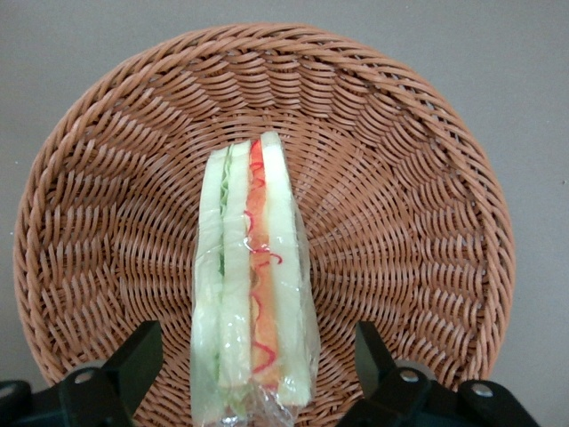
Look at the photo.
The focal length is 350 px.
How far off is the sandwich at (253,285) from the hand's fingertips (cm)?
I estimate 2.7 centimeters.
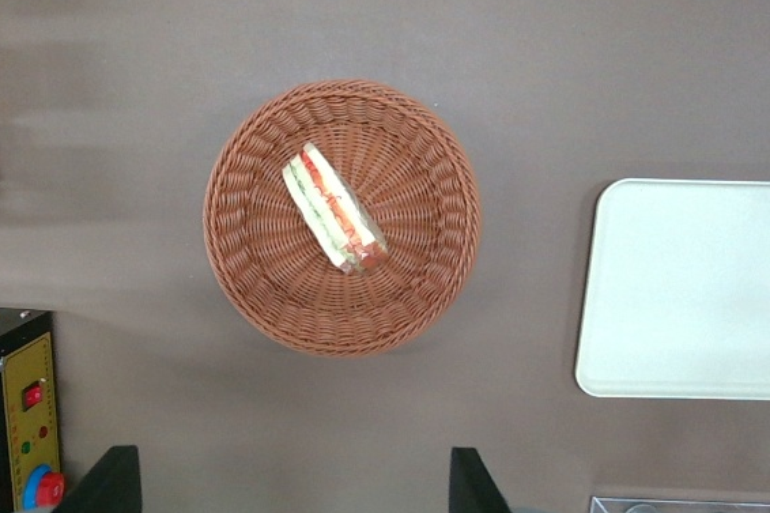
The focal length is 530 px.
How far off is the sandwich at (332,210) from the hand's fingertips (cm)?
I estimate 36.8 centimeters.
